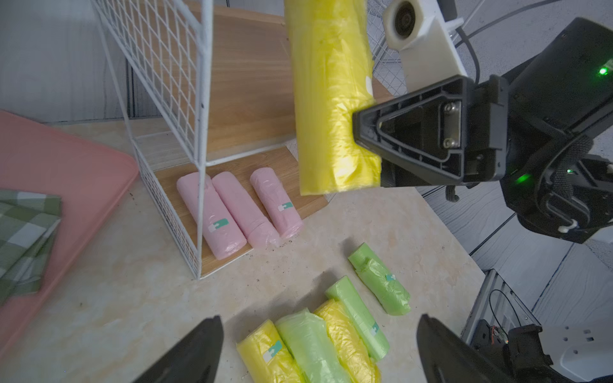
When the pink roll at 260,233 and the green roll at 341,291 are compared, the object closer to the robot's fingertips is the pink roll.
Horizontally in the image, the pink roll at 260,233 is, relative to the yellow roll at 352,351, to the left.
The pink roll at 260,233 is the target; the vertical direction the yellow roll at 352,351 needs to travel in the image is up.
